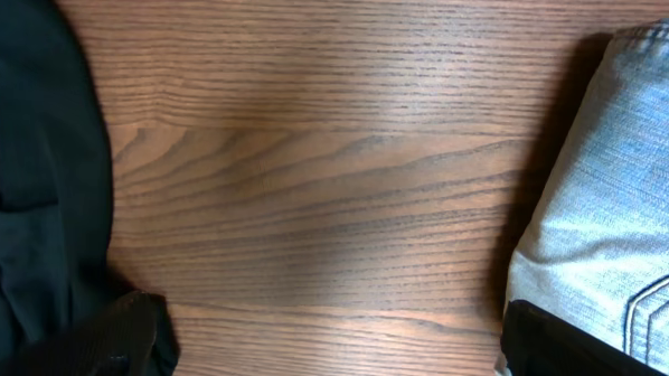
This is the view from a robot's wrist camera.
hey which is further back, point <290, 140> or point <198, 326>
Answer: point <198, 326>
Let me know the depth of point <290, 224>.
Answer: roughly 238 mm
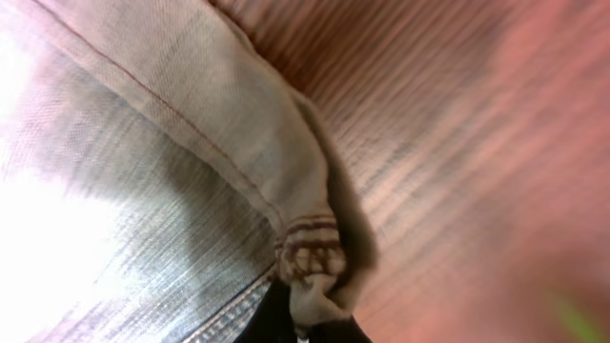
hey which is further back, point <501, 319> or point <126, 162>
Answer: point <501, 319>
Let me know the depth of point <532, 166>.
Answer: roughly 107 mm
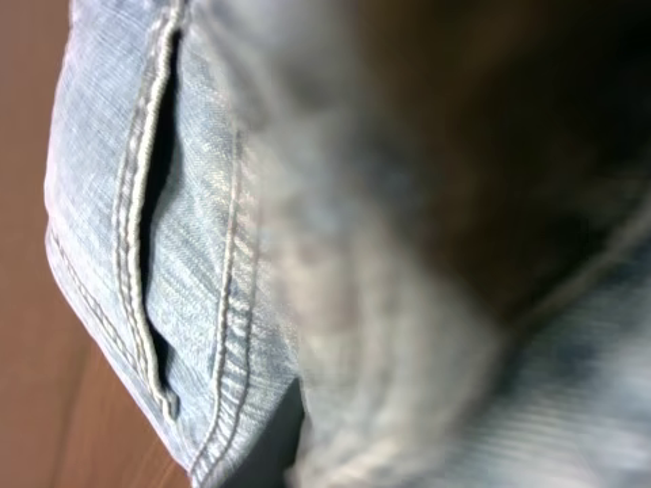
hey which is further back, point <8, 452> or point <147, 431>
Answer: point <8, 452>
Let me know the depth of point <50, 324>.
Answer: roughly 359 mm
